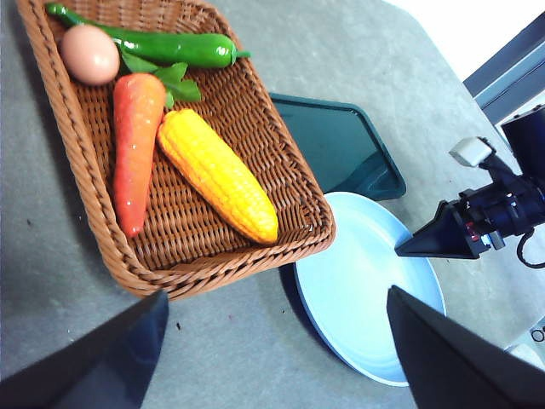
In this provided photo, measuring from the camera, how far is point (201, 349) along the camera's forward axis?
28.7 centimetres

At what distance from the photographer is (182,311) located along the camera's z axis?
293 millimetres

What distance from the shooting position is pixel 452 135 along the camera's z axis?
789 mm

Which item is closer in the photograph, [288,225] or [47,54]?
[47,54]

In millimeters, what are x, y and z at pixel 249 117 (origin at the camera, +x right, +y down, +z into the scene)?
(-30, -88, 385)

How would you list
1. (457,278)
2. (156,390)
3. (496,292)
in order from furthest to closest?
(496,292)
(457,278)
(156,390)

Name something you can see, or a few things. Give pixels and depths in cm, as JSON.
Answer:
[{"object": "orange carrot", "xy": [137, 145], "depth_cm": 29.5}, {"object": "brown wicker basket", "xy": [315, 223], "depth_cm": 34.4}, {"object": "pinkish round fruit", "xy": [89, 53], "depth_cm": 30.8}, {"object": "corn", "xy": [217, 175], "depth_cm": 31.2}, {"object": "green pepper", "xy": [163, 47], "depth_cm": 36.5}, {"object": "flat black tray", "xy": [341, 145], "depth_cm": 53.2}]

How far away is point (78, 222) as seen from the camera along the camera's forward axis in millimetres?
283

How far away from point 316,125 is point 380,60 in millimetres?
347

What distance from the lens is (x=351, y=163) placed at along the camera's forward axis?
0.524 metres

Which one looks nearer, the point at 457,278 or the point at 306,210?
the point at 306,210

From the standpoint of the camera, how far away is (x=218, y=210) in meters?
0.324

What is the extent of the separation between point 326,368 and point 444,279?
252 mm

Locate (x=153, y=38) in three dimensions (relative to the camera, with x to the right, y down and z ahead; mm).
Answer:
(-118, -156, 365)

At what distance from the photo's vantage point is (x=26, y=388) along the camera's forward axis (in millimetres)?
71

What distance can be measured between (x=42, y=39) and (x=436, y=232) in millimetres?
405

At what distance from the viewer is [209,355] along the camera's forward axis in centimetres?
28.8

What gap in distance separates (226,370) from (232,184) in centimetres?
14.2
